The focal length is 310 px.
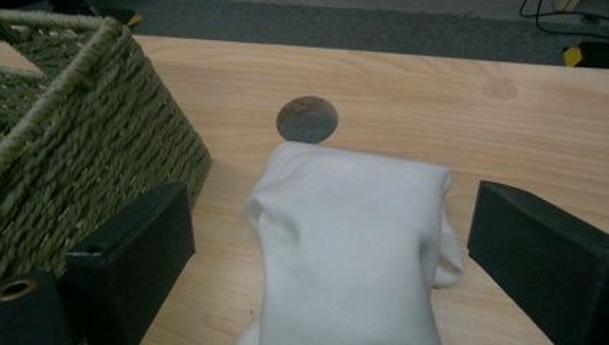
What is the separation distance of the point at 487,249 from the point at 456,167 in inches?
5.74

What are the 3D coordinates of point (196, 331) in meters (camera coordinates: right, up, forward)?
(-0.064, -0.094, 0.183)

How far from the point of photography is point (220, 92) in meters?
0.278

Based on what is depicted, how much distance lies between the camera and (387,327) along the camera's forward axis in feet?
0.348

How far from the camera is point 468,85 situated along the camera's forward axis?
252 mm

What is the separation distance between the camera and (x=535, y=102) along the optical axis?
0.237 m

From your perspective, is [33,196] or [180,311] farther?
[180,311]

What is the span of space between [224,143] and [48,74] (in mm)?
117

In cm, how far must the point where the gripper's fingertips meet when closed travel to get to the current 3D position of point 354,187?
3.3

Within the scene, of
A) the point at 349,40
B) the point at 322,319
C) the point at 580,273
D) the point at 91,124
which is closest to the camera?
the point at 580,273

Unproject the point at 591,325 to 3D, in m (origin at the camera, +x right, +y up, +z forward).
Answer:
(0.055, -0.030, 0.060)

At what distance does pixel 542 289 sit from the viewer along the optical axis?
7.0cm

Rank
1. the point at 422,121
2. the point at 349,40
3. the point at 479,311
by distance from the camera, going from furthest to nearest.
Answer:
the point at 349,40 > the point at 422,121 > the point at 479,311

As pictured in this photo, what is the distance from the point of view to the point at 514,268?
77mm

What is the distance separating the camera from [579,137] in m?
0.220

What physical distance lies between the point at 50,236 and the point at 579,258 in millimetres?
171

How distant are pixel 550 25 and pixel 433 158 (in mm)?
1299

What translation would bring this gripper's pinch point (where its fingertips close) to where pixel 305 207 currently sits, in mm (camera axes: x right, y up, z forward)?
(-8, -9, 20)

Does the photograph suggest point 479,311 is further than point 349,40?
No

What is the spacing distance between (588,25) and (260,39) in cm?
118.1

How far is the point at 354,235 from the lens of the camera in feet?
0.395

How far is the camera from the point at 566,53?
1.046 m

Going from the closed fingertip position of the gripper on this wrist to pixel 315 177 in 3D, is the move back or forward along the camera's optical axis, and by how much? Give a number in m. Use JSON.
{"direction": "forward", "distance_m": 0.041}

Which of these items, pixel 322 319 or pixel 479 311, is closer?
pixel 322 319

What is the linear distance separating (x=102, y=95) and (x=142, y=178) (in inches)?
1.96

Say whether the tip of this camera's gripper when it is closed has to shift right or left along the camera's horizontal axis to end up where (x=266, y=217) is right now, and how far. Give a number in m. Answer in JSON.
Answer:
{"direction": "left", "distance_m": 0.027}

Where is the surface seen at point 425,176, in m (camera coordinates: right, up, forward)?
(0.058, -0.002, 0.147)
